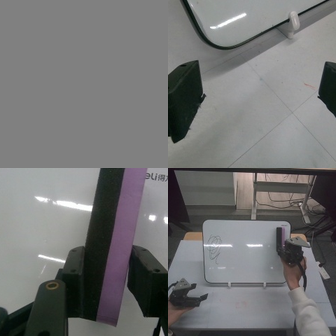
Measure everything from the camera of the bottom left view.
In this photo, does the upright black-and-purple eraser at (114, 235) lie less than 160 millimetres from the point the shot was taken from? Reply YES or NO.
YES.
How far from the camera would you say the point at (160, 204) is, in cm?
13.3 centimetres.
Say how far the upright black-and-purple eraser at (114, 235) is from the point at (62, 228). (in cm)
7.5 centimetres.
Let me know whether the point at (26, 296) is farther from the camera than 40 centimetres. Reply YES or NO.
NO.
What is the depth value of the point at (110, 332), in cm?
14.4 centimetres.
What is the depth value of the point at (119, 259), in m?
0.090 metres.
